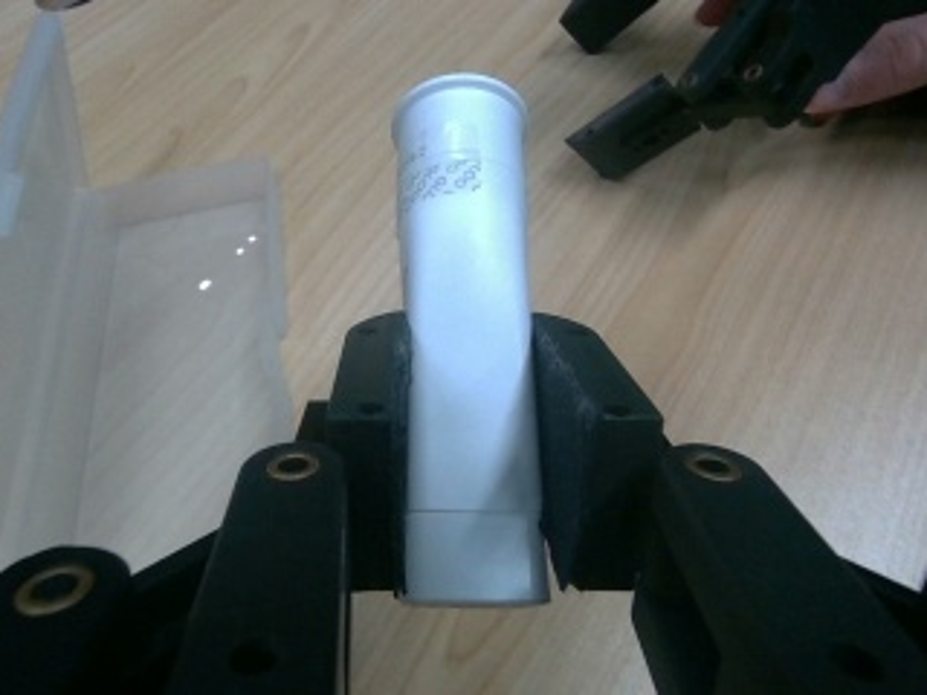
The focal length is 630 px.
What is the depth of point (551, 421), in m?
0.091
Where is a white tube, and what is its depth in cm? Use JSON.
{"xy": [462, 305], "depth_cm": 10.0}
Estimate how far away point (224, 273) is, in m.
0.235
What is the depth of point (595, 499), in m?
0.077
